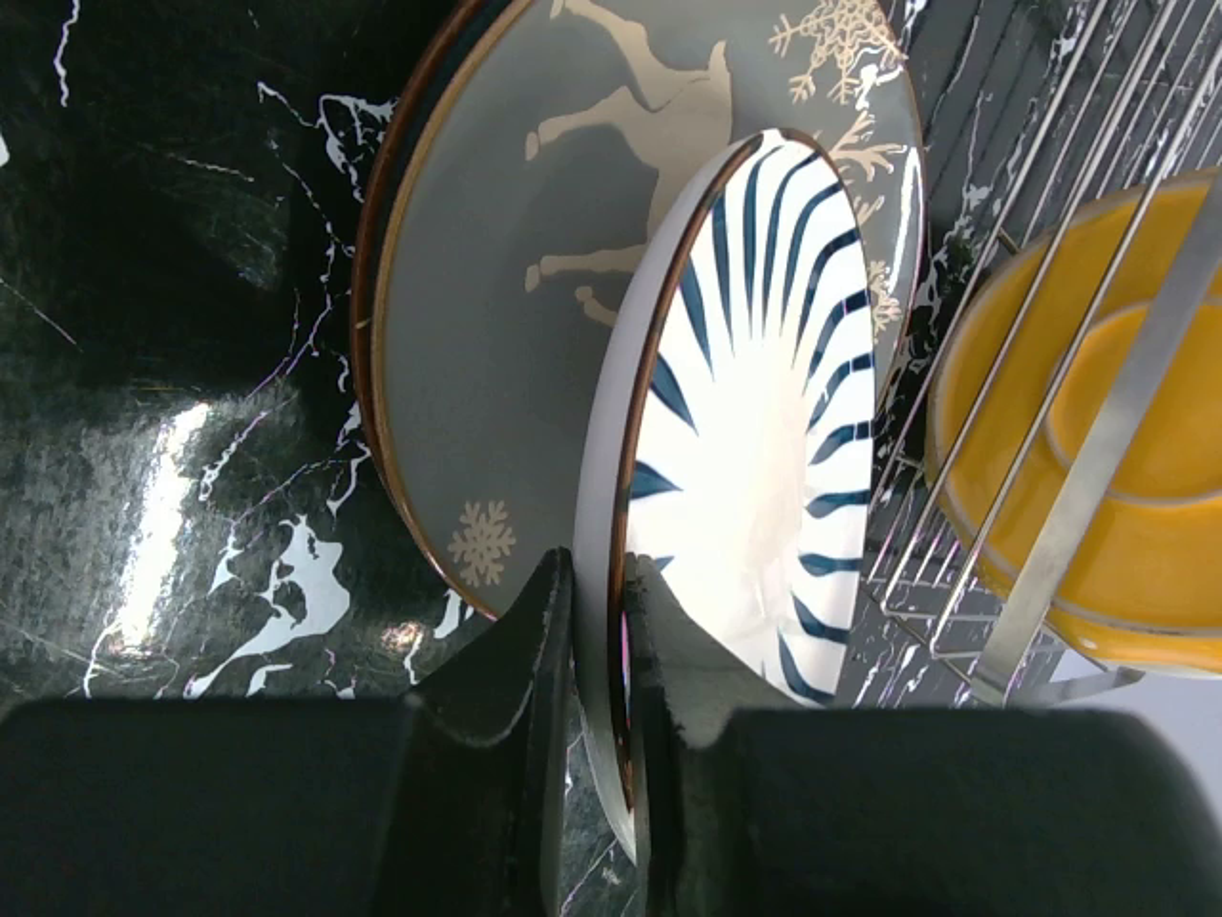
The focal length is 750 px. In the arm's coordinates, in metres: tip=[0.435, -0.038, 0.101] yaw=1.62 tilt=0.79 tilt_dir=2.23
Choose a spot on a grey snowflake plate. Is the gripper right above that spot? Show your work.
Grey snowflake plate: pixel (575, 119)
Where the gripper would land: (461, 462)
Gap right in the image ≈ 0.040 m
Gap up in the image ≈ 0.080 m
Image right, in the arm's axes = (cos(yaw), sin(yaw)) = (cos(1.62), sin(1.62)) = (-0.049, 0.999)
Image up, in the arm's axes = (-sin(yaw), cos(yaw)) = (-0.999, -0.049)
Move = gap right * image right + gap up * image up = 0.040 * (-0.049, 0.999) + 0.080 * (-0.999, -0.049) = (-0.082, 0.036) m
New position = tip + move = (0.435, -0.038) + (-0.082, 0.036) = (0.353, -0.002) m
Length of the move = sqrt((-0.082)^2 + 0.036^2) = 0.090 m
Lined up (within 0.02 m)? 0.090 >= 0.02, so no
